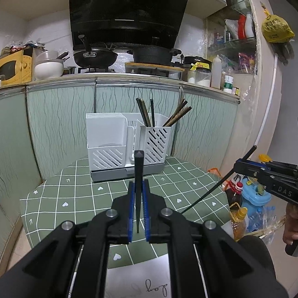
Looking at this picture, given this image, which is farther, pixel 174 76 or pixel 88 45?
pixel 174 76

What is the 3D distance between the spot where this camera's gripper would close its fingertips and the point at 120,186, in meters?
0.273

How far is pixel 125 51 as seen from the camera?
40.65 inches

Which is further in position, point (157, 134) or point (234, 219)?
point (234, 219)

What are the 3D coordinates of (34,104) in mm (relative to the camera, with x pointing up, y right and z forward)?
(267, -648, 581)

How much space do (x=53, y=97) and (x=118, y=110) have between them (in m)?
0.374

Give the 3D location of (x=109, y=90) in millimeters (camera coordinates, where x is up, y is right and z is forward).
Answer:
(297, -194, 651)

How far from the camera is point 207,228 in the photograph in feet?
0.208

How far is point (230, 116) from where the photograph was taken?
813 millimetres

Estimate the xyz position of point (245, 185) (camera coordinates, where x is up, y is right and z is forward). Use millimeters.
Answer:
(-239, 651, 757)

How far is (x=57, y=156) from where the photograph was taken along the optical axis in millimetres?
747

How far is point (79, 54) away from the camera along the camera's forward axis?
681 millimetres

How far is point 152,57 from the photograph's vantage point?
2.610 feet

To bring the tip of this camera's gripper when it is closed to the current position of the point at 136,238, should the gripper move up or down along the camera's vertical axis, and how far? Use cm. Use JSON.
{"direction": "down", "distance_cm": 14.4}

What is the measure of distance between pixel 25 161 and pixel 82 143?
406 millimetres

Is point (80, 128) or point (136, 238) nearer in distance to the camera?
point (136, 238)

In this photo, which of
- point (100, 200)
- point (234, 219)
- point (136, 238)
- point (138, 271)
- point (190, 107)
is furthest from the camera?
point (234, 219)

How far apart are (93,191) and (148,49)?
35.34 inches

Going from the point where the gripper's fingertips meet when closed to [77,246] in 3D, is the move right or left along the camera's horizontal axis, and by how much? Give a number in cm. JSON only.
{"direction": "left", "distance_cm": 2.8}

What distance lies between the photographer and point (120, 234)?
64mm

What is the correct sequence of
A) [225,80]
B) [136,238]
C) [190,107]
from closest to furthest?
[136,238], [190,107], [225,80]

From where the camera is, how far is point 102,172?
37.3 centimetres

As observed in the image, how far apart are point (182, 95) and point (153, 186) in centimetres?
52.3

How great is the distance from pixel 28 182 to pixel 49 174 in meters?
0.180

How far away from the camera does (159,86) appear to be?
683 mm

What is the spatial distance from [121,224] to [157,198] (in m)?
0.034

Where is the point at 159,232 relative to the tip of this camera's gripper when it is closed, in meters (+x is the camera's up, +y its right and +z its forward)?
(-0.007, 0.018, -0.063)
